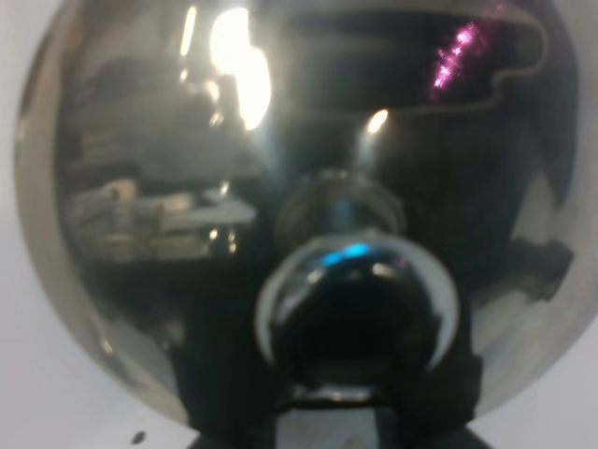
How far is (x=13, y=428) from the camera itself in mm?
182

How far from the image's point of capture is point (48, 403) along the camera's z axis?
0.617ft

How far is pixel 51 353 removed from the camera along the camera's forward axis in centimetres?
18.4

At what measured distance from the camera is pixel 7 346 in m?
0.17

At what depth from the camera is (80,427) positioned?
0.20 metres

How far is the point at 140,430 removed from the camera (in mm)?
218

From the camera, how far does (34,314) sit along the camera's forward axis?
0.18 metres

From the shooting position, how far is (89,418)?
0.20m

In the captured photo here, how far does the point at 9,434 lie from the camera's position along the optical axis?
0.595 feet
